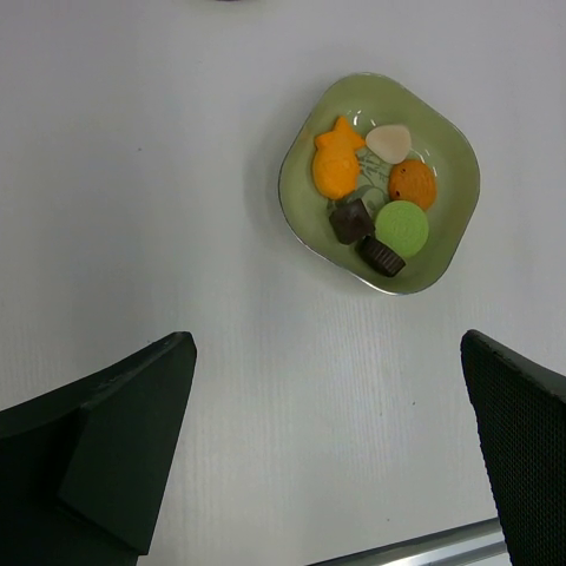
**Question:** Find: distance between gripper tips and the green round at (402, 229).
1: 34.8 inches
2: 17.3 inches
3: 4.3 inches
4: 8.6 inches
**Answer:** 4

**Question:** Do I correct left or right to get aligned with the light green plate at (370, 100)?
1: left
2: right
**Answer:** 2

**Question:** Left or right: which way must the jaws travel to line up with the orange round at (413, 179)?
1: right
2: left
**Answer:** 1

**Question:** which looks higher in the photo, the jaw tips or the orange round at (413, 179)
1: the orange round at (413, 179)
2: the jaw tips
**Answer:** 1

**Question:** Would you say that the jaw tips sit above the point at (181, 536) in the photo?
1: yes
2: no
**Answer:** 1

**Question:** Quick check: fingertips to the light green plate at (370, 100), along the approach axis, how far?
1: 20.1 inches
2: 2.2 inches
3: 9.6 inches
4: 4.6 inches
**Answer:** 3

